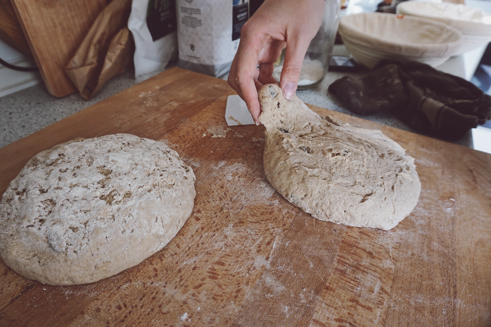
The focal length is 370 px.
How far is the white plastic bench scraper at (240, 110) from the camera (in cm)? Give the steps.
Edges: (237, 94), (237, 125)
Actual span: about 4.6 cm
Span in the image = 125 - 94 = 31 px
Depth = focal length * actual span / span in the image = 370 * 4.6 / 31 = 54.9 cm
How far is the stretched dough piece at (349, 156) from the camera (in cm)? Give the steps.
Edges: (258, 118), (420, 192)
Actual span: about 21.2 cm
Span in the image = sqrt((420 - 258)^2 + (192 - 118)^2) = 178 px
Depth = focal length * actual span / span in the image = 370 * 21.2 / 178 = 44.1 cm
